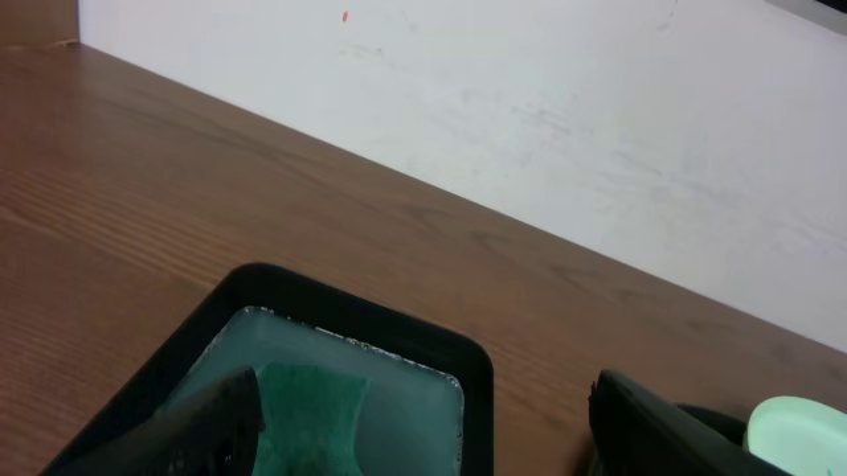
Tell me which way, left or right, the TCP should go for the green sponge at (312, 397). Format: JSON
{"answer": "left"}
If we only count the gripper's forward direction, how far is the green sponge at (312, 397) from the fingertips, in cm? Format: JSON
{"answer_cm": 10.5}
